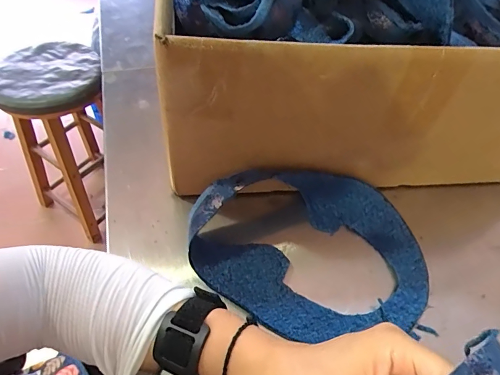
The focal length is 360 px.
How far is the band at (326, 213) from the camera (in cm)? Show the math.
Edge pixels: (189, 258), (424, 258)
True span ≈ 24.0 cm
Apparent span = 424 - 189 = 235 px
Depth = focal length × true span / apparent span = 360 × 24.0 / 235 = 36.8 cm
